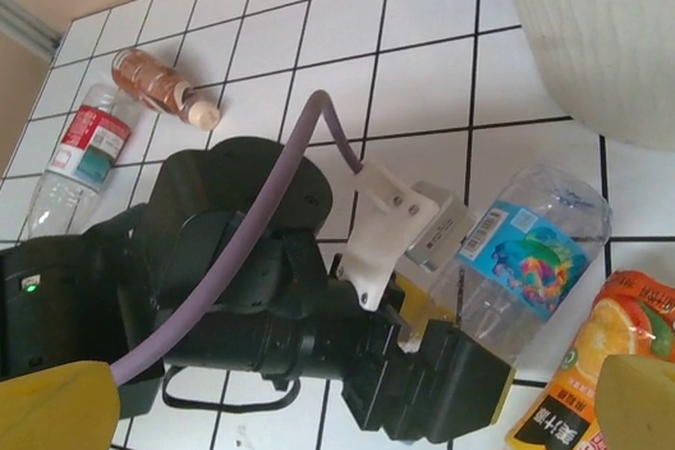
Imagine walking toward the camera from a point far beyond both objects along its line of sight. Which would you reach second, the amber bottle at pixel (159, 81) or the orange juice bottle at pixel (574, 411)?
the orange juice bottle

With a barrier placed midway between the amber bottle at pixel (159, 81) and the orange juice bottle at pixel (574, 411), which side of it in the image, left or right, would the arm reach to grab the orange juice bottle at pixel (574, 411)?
right

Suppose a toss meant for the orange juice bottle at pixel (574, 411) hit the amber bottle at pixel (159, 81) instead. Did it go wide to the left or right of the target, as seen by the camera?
left

